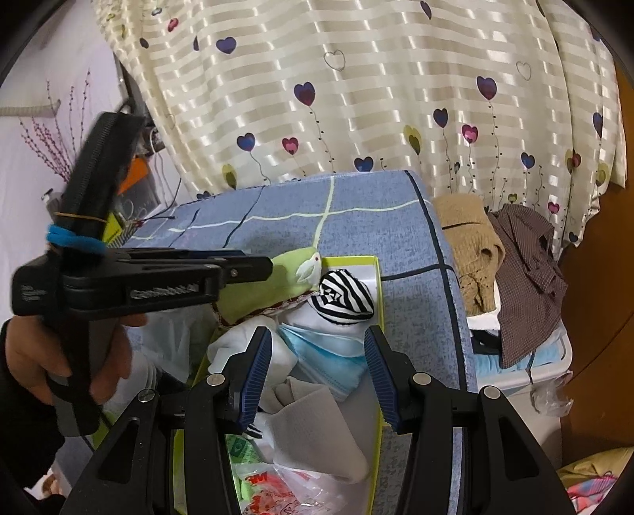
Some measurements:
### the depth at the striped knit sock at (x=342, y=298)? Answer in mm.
Looks like 229mm.

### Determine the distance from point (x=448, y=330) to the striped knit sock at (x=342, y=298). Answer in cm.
Close to 10.5cm.

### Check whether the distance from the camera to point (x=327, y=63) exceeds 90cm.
no

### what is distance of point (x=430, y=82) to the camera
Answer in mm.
Looks like 358mm.

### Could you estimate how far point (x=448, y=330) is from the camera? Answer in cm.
Looks like 19.1cm.

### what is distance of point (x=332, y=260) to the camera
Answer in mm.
About 265mm.

